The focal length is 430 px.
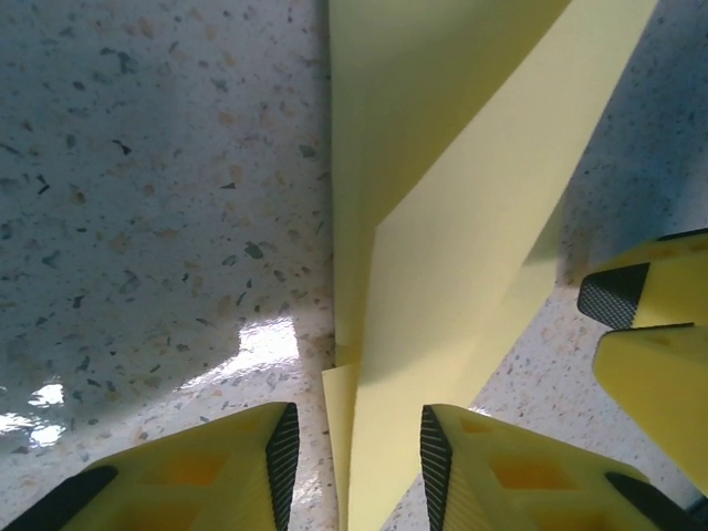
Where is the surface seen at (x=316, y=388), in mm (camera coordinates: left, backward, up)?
(11, -123, -35)

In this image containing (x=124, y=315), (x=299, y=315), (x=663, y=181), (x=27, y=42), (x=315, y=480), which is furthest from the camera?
(x=663, y=181)

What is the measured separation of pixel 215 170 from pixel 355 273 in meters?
0.04

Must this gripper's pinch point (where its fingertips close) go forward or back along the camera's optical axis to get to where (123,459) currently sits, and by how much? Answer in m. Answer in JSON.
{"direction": "back", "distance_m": 0.028}

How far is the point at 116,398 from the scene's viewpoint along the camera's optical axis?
0.314ft

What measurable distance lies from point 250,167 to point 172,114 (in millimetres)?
19

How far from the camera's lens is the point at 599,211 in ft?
0.54

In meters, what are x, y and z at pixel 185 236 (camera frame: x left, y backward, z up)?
(0.036, -0.093, 0.006)

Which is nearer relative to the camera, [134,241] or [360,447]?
[134,241]

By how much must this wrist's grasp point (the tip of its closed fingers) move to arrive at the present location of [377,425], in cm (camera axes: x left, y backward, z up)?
(-0.5, -2.7, -1.1)

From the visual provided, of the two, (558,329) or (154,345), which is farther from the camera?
(558,329)

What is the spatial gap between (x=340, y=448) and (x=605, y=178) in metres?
0.14

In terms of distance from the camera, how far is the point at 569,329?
17.9 cm

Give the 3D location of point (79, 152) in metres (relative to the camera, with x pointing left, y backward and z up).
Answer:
(0.051, -0.079, 0.021)

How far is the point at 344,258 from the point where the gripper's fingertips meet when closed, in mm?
41

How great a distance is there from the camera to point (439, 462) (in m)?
0.08

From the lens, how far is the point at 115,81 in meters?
0.08

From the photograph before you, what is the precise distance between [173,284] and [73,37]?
0.05 meters

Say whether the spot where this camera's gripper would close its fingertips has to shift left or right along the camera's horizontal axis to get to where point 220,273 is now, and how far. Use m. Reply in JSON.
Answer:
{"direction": "left", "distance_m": 0.032}

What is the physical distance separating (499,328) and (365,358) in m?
0.07

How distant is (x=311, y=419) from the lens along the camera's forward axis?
0.410 ft

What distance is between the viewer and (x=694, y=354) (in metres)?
0.10

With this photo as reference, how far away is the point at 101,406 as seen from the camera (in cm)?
9.5

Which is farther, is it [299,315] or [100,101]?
[299,315]

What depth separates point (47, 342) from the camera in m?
0.09

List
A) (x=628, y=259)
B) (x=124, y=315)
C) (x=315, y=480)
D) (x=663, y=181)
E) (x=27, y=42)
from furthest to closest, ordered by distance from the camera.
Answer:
(x=663, y=181)
(x=628, y=259)
(x=315, y=480)
(x=124, y=315)
(x=27, y=42)

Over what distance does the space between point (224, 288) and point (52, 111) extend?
0.05 meters
